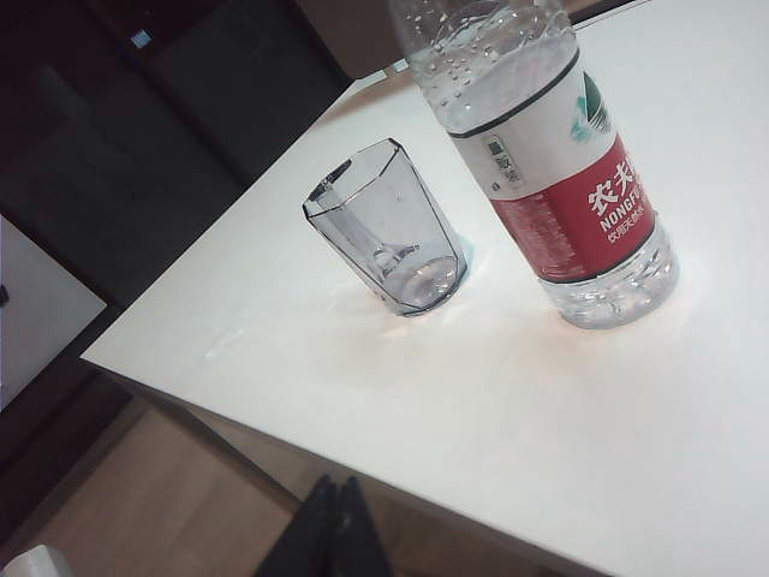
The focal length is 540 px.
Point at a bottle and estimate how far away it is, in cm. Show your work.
Location: (498, 71)
Endpoints: (475, 176), (608, 116)
Apparent span = √((608 − 475)² + (176 − 116)²) = 146 px
True span ≈ 5.9 cm
Depth = focal length × true span ÷ apparent span = 540 × 5.9 ÷ 146 = 21.8 cm
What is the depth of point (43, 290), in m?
2.19
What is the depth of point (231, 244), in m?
0.83
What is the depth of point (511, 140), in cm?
21.9
